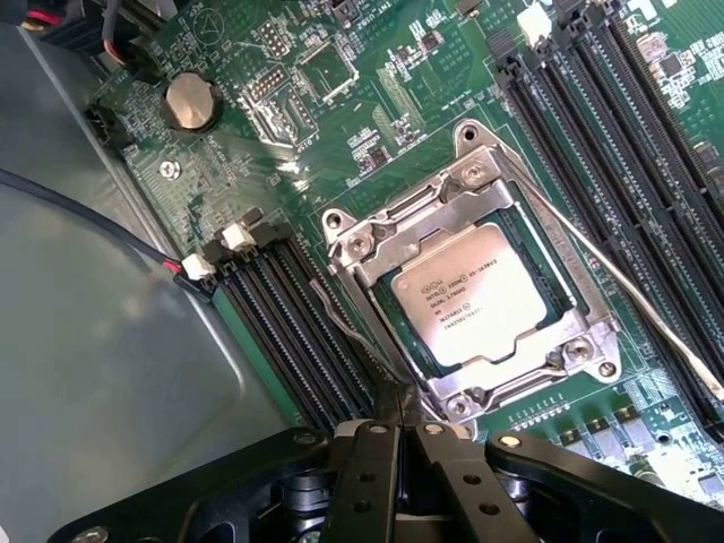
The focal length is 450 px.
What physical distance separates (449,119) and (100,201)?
5.11 inches

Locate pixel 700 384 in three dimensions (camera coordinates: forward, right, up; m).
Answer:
(0.146, 0.113, -0.036)

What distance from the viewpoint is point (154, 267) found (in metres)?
0.170

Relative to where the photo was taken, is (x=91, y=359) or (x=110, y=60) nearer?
(x=91, y=359)

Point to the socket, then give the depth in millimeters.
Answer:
(359, 241), 160 millimeters

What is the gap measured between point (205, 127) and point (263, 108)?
24 millimetres

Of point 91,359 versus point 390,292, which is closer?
point 91,359

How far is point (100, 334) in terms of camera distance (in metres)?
0.134

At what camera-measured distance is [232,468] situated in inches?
3.54

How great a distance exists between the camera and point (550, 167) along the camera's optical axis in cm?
14.4

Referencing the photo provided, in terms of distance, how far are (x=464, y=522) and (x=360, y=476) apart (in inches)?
0.90

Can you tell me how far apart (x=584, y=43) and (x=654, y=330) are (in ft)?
0.310

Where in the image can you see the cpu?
(476, 296)

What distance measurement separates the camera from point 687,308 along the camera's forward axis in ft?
0.467

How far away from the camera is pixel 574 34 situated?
12.6 centimetres

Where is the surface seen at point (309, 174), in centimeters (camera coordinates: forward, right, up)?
(16.5, -1.9, 3.8)

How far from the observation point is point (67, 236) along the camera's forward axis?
0.142 m

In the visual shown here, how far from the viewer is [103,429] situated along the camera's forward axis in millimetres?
120

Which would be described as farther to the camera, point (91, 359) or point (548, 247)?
point (548, 247)
